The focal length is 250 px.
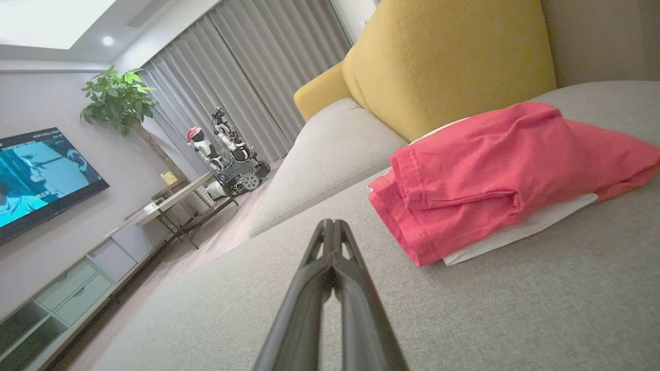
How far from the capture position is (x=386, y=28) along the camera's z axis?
0.55 m

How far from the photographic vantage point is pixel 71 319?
1.62 metres

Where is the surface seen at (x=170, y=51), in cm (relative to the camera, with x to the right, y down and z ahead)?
(-212.5, -206.2, 330.3)

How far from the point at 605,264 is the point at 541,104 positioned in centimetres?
14.7

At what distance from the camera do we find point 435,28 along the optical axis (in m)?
0.49

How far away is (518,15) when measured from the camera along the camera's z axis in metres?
0.47

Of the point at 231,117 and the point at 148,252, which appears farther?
the point at 231,117

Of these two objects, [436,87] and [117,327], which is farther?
[117,327]

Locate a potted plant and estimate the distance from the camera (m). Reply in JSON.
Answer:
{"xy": [118, 98], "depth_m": 2.767}

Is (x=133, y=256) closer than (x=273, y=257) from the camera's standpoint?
No

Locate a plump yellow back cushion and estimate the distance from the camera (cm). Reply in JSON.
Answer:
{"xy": [454, 56], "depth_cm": 51.0}

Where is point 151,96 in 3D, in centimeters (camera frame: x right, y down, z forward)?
(-233.3, -143.4, 324.3)

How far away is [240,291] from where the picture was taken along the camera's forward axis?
381 mm

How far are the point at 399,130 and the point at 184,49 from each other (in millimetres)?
3754

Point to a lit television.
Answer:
(42, 170)

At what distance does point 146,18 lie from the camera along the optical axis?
2.92 metres

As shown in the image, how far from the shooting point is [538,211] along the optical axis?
0.20 metres

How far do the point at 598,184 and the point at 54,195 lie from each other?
313.8 centimetres

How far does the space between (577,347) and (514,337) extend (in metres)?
0.03

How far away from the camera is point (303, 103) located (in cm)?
280.0
